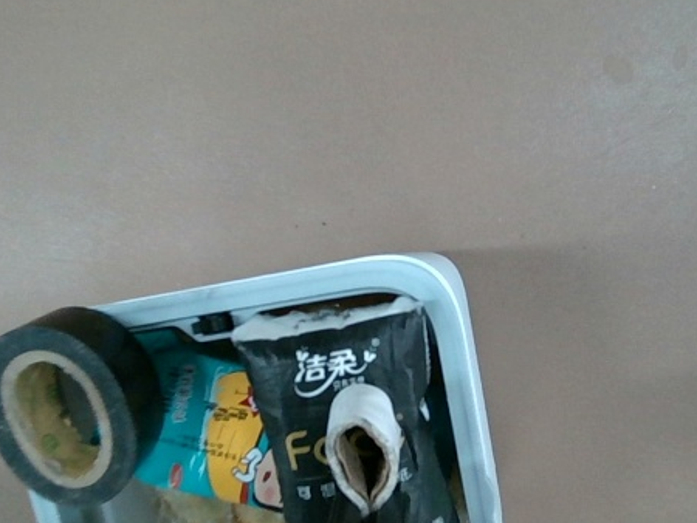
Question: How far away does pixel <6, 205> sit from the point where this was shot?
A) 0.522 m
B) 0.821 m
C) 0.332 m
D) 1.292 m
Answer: C) 0.332 m

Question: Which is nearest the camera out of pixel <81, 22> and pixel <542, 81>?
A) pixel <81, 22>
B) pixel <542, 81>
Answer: B) pixel <542, 81>

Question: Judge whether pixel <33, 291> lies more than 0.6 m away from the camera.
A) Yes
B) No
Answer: B) No

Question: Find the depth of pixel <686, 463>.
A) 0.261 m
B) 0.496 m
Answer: A) 0.261 m

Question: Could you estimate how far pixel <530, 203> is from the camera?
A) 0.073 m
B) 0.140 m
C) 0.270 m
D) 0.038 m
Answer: C) 0.270 m

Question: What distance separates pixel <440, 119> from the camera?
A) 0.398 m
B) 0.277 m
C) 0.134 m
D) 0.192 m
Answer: B) 0.277 m

